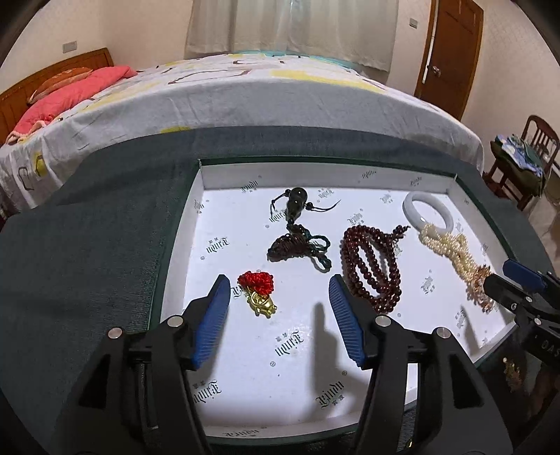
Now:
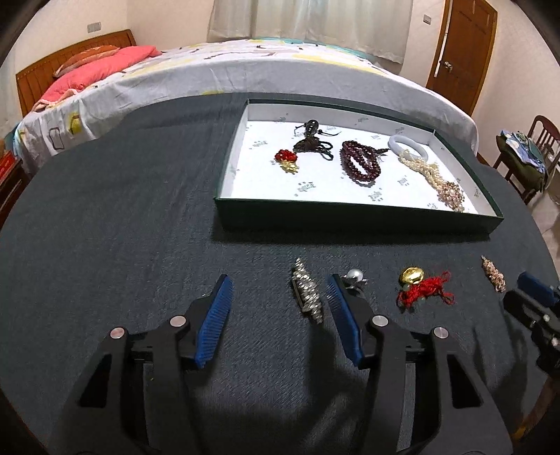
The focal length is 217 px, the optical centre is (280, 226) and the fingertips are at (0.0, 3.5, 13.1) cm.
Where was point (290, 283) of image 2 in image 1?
out of view
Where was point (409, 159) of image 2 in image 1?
[434, 237]
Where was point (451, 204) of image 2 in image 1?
[480, 298]
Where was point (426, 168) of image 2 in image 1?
[454, 248]
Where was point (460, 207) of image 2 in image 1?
[490, 302]
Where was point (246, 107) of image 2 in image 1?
[198, 171]
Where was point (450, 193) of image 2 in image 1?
[480, 283]
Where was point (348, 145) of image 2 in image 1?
[353, 235]
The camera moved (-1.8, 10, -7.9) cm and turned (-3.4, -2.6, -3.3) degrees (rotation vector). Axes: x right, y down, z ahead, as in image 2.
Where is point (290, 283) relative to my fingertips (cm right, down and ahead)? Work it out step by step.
Same point in image 1: out of view, so can't triangulate
Estimated depth ≈ 14.0 cm
Right of the camera = (x - centre x) * depth / focal length = (290 - 280) * 14.0 / 217 = 0.6 cm
Down from the camera = (y - centre y) * depth / focal length = (283 - 226) * 14.0 / 217 = 3.7 cm
From the fingertips = (right, down, depth) - fingertips = (0.6, 3.7, 14.0) - (0.0, 3.5, 13.1) = (0.6, 0.2, 0.9) cm
Would the fingertips close on that exact spot? maybe
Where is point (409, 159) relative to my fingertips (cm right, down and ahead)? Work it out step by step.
Same point in image 1: (434, 237)
Lens distortion: too large to triangulate
Estimated depth ≈ 24.5 cm
Right of the camera ≈ 17.6 cm
Down from the camera ≈ -9.0 cm
From the fingertips = (right, down, depth) - fingertips = (17.6, -9.0, 24.5) - (0.0, 3.5, 13.1) = (17.6, -12.5, 11.4) cm
Would the fingertips close on that exact spot? no
